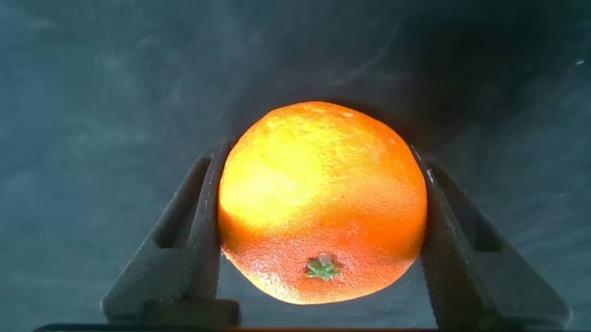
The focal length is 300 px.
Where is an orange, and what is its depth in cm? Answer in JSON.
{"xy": [323, 207], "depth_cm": 8.8}
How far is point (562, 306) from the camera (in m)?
0.07
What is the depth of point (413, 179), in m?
0.10
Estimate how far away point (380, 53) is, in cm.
10.2
